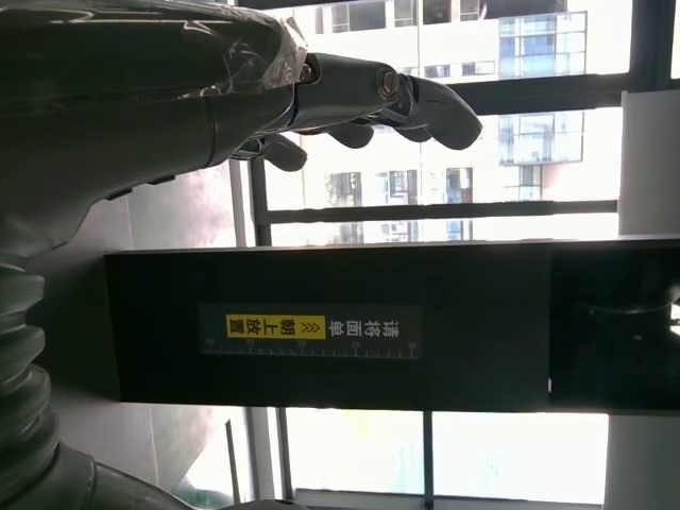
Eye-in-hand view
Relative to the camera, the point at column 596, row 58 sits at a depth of 2412mm.
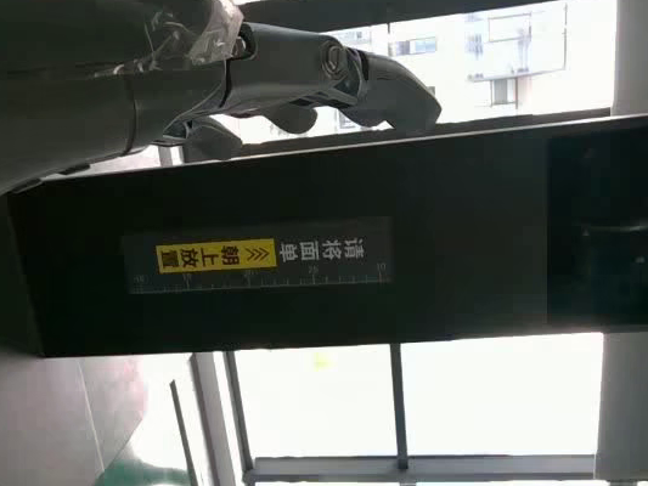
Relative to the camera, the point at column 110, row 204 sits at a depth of 439mm.
